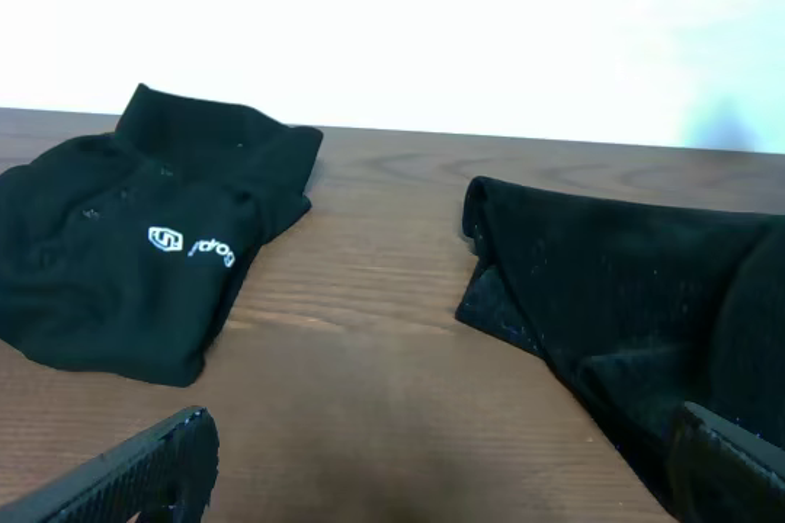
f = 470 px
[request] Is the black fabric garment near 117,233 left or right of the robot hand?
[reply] Left
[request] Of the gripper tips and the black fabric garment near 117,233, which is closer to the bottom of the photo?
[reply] The gripper tips
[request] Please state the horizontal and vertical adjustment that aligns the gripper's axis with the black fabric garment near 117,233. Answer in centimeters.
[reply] 21.8 cm to the left, 5.2 cm down
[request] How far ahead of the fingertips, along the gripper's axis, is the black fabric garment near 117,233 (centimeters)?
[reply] 22.7 cm
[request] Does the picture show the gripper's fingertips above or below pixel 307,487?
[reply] Above
